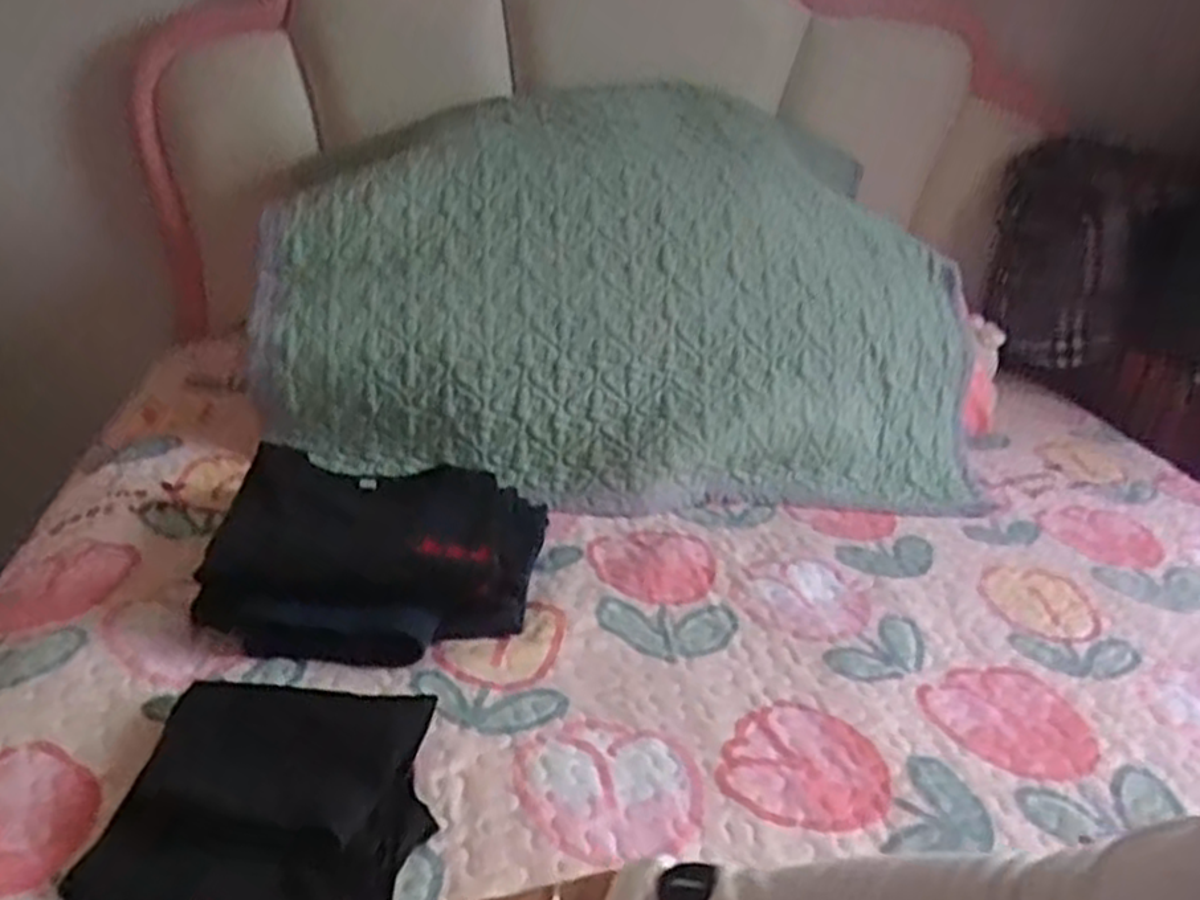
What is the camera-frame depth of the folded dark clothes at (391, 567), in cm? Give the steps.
Edge pixels: (207, 544), (528, 586)
Actual size parallel to the image plane ~ 31.2 cm
Size in the image = sqrt((528 - 207)**2 + (586 - 544)**2) = 324 px
Focal length ~ 960 px
Depth = focal length * actual size / size in the image = 960 * 31.2 / 324 = 92.4 cm
